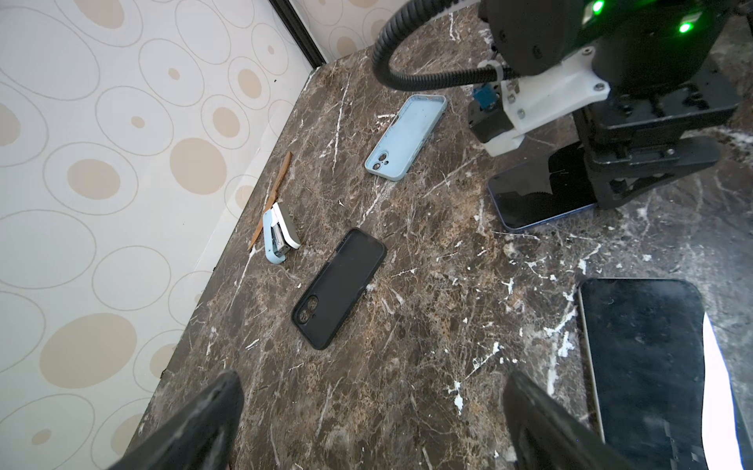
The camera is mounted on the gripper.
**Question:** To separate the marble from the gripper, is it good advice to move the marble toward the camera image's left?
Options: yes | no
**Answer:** no

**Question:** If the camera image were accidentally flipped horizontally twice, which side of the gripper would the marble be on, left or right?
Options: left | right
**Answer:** right

